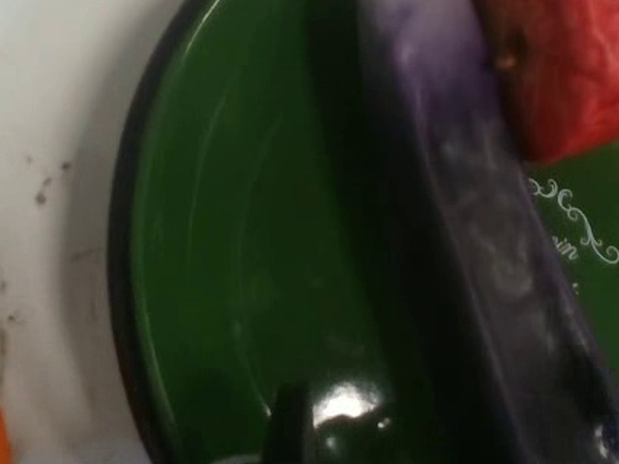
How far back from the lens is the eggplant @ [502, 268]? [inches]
8.5 in
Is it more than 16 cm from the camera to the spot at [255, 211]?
yes
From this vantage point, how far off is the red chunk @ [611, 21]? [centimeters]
20.6 cm
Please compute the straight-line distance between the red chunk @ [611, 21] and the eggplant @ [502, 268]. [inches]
2.5 in
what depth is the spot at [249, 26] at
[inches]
9.0 in
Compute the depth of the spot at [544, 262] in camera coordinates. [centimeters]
21.8 cm
